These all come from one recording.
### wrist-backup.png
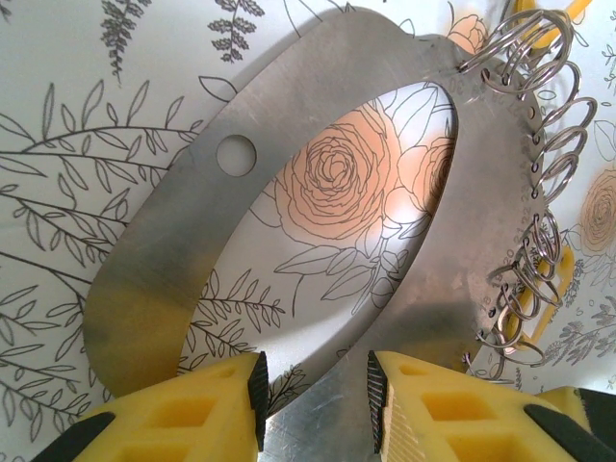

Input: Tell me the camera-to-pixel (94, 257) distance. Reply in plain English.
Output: The z-distance from the camera to pixel (94, 257) is 7.7 centimetres.
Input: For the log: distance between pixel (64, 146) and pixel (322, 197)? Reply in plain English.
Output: Pixel (322, 197) lies at a distance from pixel (64, 146) of about 5.8 centimetres.
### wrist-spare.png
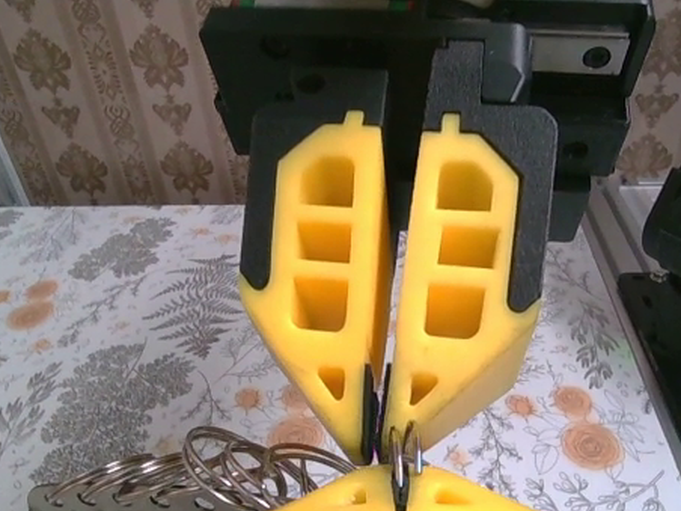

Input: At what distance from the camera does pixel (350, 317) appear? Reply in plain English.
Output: Pixel (350, 317) has a depth from the camera of 10.8 centimetres.
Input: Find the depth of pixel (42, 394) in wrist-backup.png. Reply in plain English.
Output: From the lens, pixel (42, 394) in wrist-backup.png is about 7.7 centimetres away.
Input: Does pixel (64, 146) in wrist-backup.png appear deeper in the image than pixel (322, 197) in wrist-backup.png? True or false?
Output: false
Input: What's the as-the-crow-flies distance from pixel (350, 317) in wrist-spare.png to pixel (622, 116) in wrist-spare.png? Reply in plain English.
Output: Straight-line distance, pixel (350, 317) in wrist-spare.png to pixel (622, 116) in wrist-spare.png: 8.4 centimetres.
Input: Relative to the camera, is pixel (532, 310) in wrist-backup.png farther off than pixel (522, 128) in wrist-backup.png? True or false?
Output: true
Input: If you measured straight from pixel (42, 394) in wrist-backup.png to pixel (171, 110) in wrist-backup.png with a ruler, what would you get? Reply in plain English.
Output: Pixel (42, 394) in wrist-backup.png and pixel (171, 110) in wrist-backup.png are 6.5 centimetres apart.
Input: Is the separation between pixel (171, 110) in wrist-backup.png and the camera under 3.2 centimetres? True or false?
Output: false
